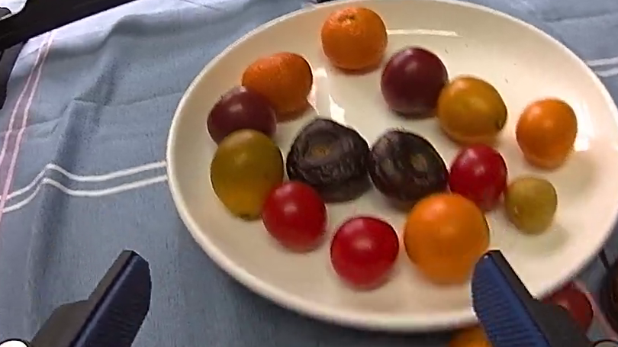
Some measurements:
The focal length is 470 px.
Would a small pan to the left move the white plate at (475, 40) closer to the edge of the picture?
yes
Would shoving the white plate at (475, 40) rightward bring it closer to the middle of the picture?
no
